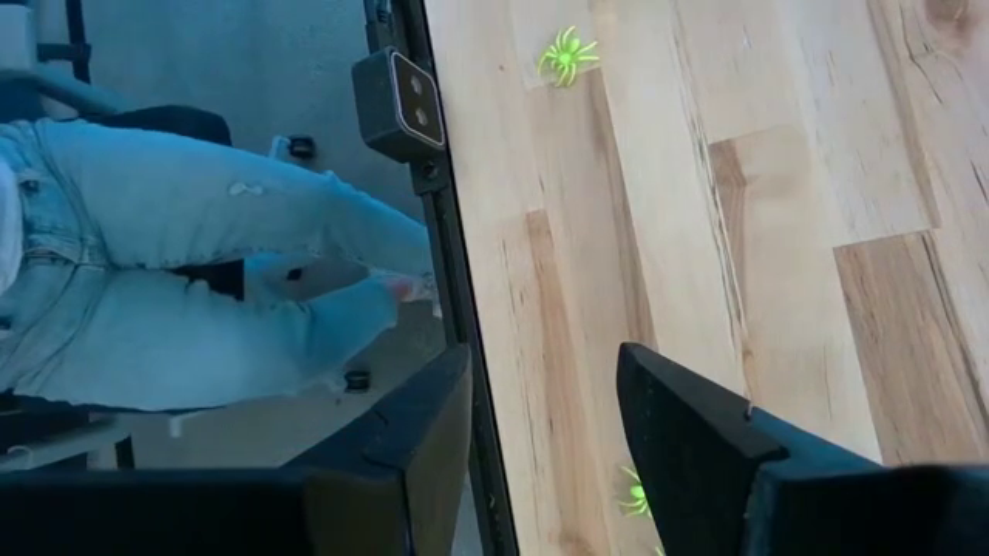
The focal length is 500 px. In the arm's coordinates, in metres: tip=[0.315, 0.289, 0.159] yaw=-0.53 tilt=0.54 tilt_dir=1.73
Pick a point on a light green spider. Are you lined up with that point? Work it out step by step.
Light green spider: at (567, 53)
Where the gripper would land: (637, 327)
Error right in the picture ≈ -0.034 m
Error up in the picture ≈ 0.151 m
Picture right, in the arm's axes = (cos(yaw), sin(yaw)) = (cos(-0.53), sin(-0.53)) = (0.863, -0.506)
Picture up, in the arm's axes = (-sin(yaw), cos(yaw)) = (0.506, 0.863)
Move = error right * picture right + error up * picture up = -0.034 * (0.863, -0.506) + 0.151 * (0.506, 0.863) = (0.047, 0.148) m
Goal = tip + move = (0.315, 0.289) + (0.047, 0.148) = (0.362, 0.437) m
Distance to move = sqrt(0.047^2 + 0.148^2) = 0.155 m
Lined up (within 0.02 m)? 0.155 >= 0.02, so no
